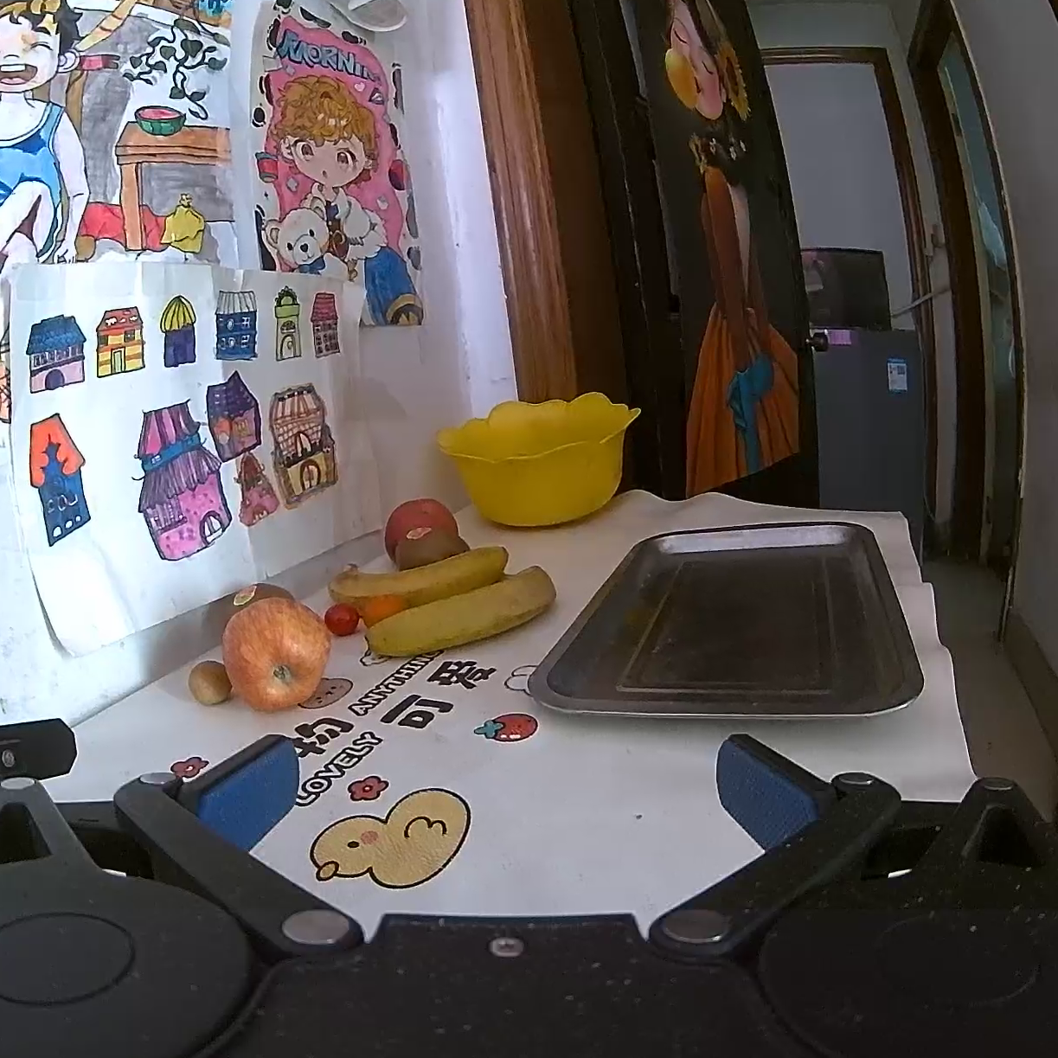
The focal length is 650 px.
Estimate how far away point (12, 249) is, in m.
0.28
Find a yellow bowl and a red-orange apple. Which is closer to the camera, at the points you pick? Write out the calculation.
Yellow bowl: pixel (540, 460), depth ~ 59.9 cm
Red-orange apple: pixel (275, 650), depth ~ 34.0 cm
Depths: 34.0 < 59.9
Answer: red-orange apple
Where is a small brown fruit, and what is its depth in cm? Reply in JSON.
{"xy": [209, 681], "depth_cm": 36.6}
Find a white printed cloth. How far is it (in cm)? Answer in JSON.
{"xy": [586, 793], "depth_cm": 26.3}
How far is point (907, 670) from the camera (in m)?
0.28
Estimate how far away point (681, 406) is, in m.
1.01
